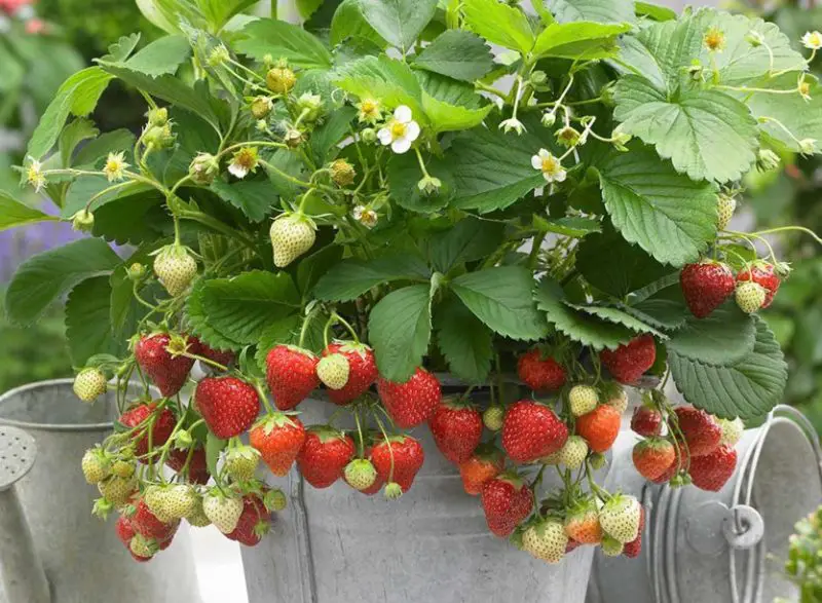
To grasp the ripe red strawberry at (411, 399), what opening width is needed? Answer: 3.3 cm
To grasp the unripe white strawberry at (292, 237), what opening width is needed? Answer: 2.5 cm
